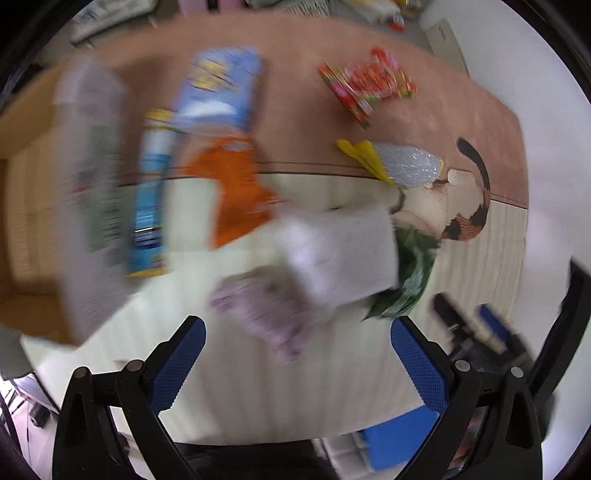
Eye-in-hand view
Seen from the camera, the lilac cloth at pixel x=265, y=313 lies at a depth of 9.2 inches.
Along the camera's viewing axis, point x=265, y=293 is 9.0 inches out.
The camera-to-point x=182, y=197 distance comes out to 7.6 inches.
